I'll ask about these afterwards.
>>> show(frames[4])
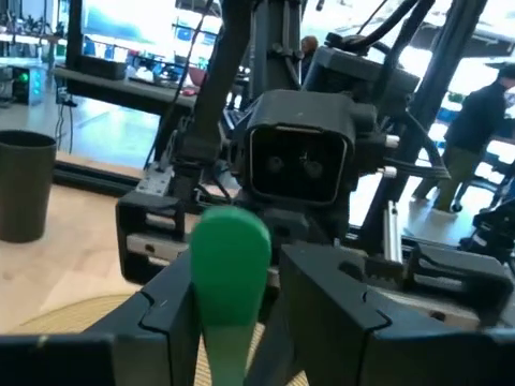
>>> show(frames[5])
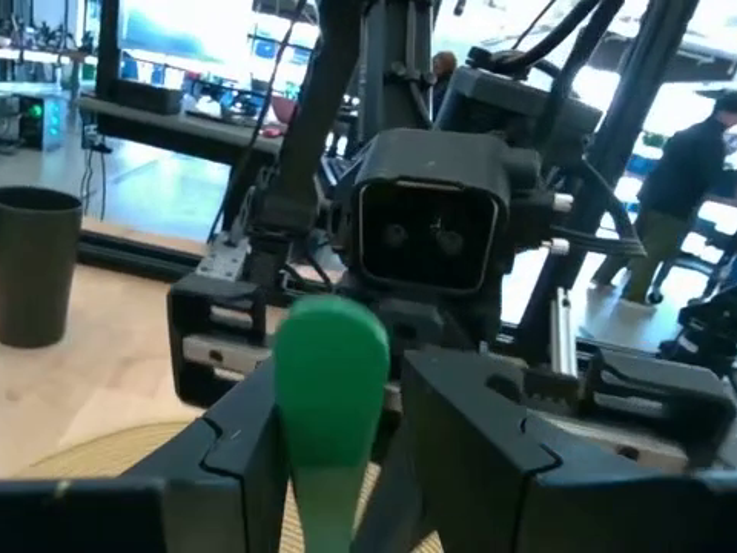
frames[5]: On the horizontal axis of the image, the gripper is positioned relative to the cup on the right.
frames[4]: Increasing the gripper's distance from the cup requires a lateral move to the right.
